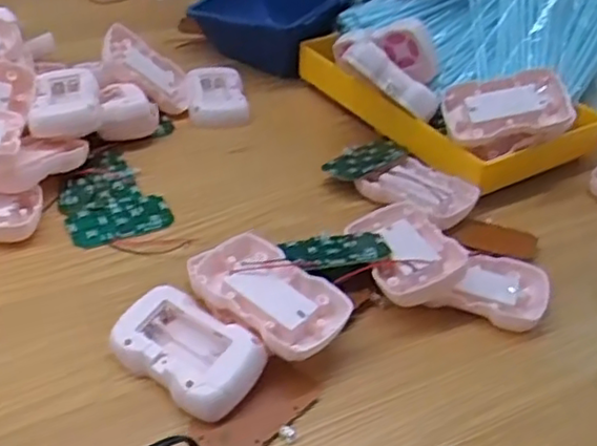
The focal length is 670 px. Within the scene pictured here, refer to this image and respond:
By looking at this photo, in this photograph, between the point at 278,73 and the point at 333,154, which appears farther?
the point at 278,73

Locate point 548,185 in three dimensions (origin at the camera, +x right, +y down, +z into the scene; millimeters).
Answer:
(207, -31, 573)

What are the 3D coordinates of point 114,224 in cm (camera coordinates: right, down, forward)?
(-13.2, 0.1, 47.2)

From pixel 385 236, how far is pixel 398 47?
18.3cm

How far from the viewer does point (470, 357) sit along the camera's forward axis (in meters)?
0.401

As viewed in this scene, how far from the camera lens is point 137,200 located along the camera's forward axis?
49.3cm

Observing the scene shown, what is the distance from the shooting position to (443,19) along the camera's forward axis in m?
0.616

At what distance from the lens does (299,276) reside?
1.315 ft

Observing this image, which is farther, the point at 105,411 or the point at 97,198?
the point at 97,198

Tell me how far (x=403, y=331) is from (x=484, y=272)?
7.6cm

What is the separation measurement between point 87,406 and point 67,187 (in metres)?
0.201

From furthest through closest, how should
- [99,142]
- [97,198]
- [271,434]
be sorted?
1. [99,142]
2. [97,198]
3. [271,434]

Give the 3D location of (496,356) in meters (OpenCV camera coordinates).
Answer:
(0.118, 0.080, 0.403)

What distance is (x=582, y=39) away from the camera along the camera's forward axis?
1.955ft

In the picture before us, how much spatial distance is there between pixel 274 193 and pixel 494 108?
0.578 ft

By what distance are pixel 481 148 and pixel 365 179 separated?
9.2cm

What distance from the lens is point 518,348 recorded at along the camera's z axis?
41.0cm

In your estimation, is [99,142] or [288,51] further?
[288,51]

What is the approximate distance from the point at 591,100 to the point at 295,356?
14.86 inches

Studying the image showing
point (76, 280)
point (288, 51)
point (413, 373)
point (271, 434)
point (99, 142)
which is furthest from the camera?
point (288, 51)

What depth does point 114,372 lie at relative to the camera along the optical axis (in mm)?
374

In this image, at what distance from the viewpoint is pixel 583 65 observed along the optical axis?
587 mm

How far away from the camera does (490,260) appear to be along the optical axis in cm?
46.0
